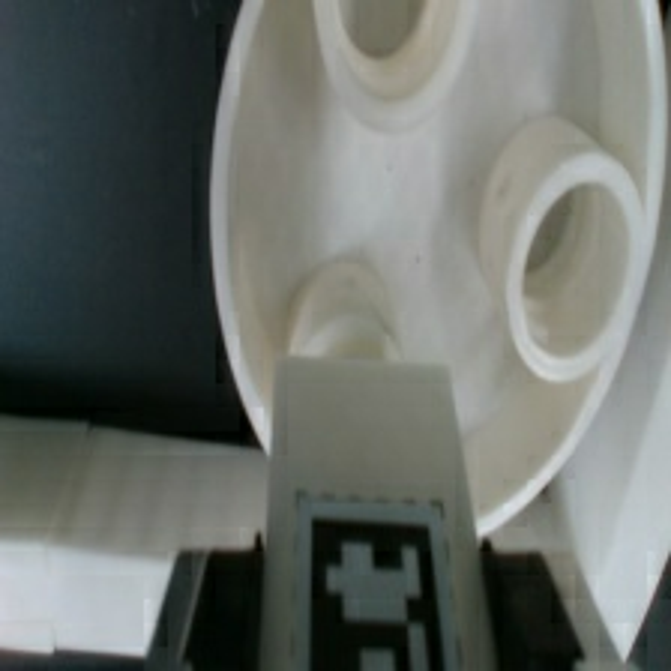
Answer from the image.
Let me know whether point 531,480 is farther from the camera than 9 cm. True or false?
true

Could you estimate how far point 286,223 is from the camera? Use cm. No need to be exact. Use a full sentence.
From the viewpoint of this photo, point 286,223 is 13 cm away.

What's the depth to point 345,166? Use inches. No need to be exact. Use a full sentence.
Point 345,166 has a depth from the camera of 5 in.

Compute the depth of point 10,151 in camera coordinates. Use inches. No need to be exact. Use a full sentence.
Point 10,151 is at a depth of 5 in.

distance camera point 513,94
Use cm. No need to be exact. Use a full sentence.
Along the camera's viewing axis, point 513,94 is 13 cm out.

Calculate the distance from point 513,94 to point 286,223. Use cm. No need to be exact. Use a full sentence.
A string stretched from point 513,94 to point 286,223 would measure 6 cm.

